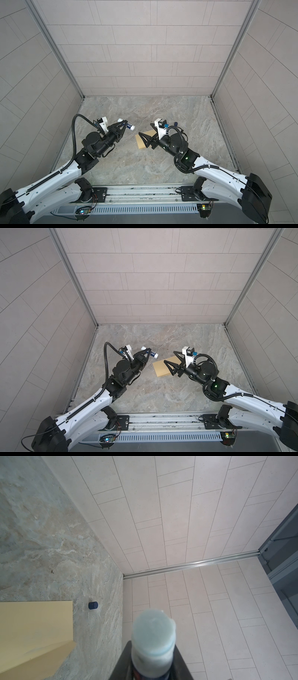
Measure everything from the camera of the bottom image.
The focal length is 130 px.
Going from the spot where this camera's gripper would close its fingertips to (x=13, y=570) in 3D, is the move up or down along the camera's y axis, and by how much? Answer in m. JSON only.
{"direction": "up", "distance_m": 0.053}

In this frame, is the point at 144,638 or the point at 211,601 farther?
the point at 211,601

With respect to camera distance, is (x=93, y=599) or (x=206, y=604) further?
(x=206, y=604)

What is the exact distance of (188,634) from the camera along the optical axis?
2.338ft

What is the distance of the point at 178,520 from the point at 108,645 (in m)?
0.635

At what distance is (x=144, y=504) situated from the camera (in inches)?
21.78

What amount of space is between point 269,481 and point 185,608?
67.0 centimetres

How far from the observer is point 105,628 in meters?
0.548

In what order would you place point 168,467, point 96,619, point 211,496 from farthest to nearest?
point 211,496 → point 96,619 → point 168,467

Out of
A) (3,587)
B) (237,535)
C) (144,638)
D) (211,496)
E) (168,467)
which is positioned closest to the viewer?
(144,638)

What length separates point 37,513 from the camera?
331 millimetres

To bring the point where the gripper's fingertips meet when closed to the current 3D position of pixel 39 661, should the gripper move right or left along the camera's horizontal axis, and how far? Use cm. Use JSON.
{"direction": "left", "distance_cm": 23.5}

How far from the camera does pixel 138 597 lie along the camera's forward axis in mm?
871

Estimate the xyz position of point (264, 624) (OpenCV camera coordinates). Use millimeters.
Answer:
(639, 294, 678)

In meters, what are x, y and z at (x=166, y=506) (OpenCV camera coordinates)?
(0.076, -0.252, 0.565)

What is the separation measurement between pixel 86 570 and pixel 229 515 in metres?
0.700

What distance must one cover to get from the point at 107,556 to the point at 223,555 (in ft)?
2.514

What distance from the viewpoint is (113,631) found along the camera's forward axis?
613 mm

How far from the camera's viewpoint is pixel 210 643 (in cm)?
67.3

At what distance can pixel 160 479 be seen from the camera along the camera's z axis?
48.3 cm

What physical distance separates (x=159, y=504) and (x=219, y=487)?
245mm

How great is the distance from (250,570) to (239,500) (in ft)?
1.580

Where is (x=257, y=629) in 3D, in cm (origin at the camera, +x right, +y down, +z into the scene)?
(60.0, 31.4, 67.3)

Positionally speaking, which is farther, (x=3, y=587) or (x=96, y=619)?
(x=96, y=619)

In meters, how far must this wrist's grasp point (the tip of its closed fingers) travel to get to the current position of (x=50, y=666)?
0.290

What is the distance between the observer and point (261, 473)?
491 mm

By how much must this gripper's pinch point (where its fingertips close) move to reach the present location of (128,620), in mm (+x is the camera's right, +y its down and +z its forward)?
(-137, 270, 713)
